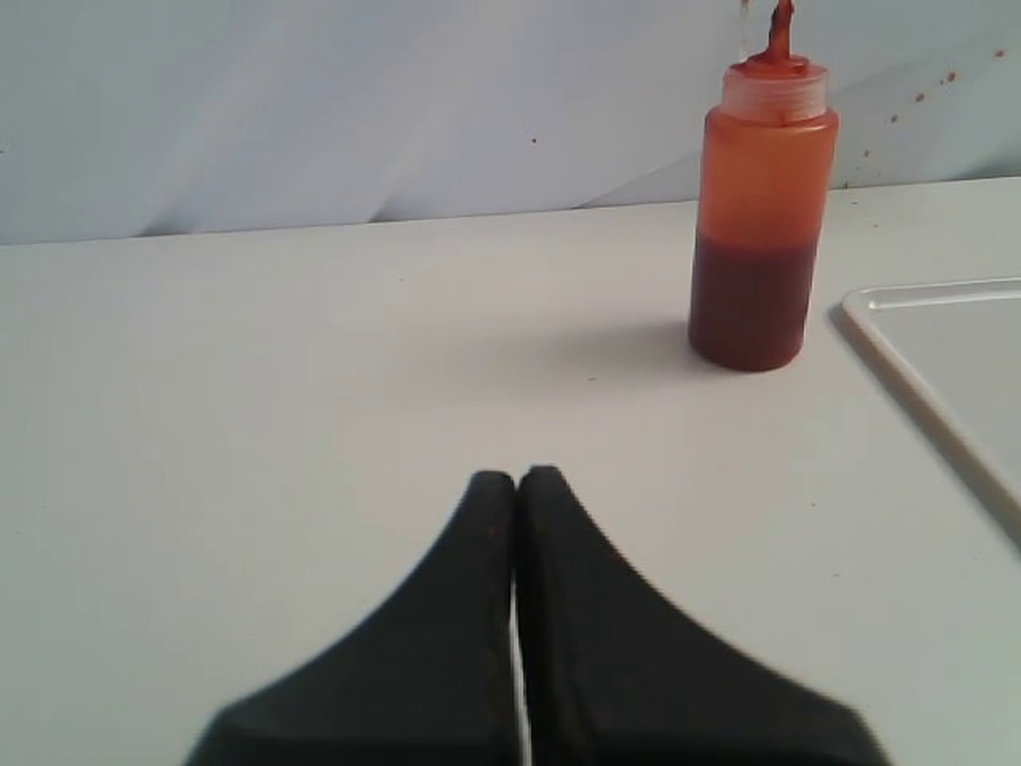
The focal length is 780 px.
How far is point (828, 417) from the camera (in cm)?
42.1
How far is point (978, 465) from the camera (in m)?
0.380
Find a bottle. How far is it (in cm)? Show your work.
Position in the image: (764, 198)
Edge pixels: (701, 178), (825, 193)
Size in pixels = sqrt((825 - 701)**2 + (193 - 178)**2) = 125 px
True size ~ 6.4 cm
Distance from the camera = focal length * true size / size in pixels = 780 * 6.4 / 125 = 39.9 cm
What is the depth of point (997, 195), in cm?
66.0
